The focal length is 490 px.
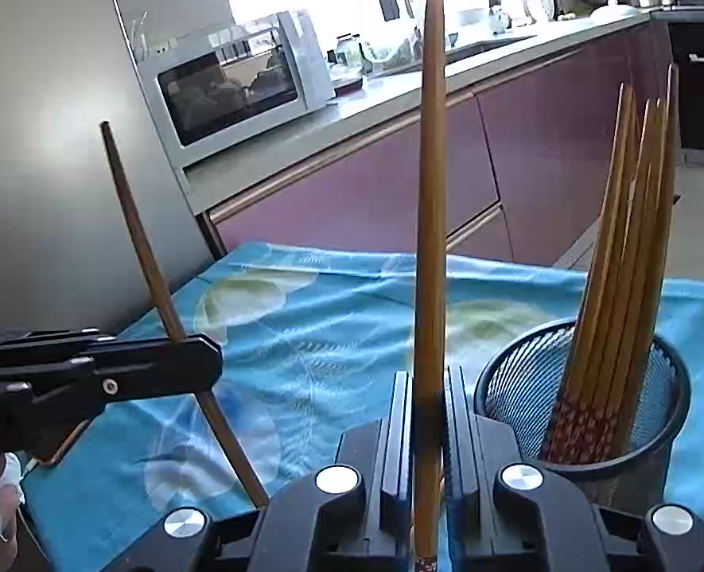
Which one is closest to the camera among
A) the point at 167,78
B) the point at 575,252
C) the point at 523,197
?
the point at 167,78

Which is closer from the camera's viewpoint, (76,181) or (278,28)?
(76,181)

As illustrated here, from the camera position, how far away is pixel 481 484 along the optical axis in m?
0.08

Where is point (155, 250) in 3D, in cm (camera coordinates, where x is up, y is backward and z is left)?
(4.9, -67.1, 28.8)

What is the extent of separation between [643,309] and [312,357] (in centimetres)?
29.8

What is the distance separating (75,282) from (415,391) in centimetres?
63.0

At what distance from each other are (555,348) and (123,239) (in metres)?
0.60

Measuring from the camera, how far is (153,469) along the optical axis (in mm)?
363

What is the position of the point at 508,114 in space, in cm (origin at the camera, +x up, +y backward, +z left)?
(46.7, -122.4, -41.9)

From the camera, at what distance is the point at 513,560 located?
0.07m

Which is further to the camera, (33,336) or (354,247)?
(354,247)

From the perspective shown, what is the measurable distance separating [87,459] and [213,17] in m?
1.26

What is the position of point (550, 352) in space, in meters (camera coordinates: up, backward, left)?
(-0.032, -0.216, -0.093)

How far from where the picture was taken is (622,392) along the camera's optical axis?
0.610 feet

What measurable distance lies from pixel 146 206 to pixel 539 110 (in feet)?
3.78

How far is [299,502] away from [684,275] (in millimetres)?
1697

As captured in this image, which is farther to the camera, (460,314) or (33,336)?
(460,314)

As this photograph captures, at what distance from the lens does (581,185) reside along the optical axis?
61.15 inches

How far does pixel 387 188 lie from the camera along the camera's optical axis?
1028 mm

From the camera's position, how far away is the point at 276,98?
1006 mm

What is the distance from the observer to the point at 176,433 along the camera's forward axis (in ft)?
1.30

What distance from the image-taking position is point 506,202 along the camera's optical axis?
4.251 feet

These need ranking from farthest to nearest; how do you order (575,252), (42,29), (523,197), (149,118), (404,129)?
(575,252)
(523,197)
(404,129)
(149,118)
(42,29)
